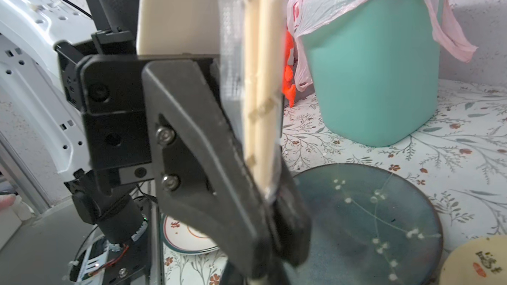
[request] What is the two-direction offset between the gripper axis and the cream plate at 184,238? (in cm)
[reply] 11.2 cm left, then 23.7 cm down
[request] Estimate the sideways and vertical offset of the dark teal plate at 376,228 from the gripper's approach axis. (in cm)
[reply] 15.1 cm right, then 15.8 cm down
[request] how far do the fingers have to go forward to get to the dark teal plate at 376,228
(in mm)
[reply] 161 mm
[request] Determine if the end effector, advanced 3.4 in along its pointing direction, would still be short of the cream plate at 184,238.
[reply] Yep
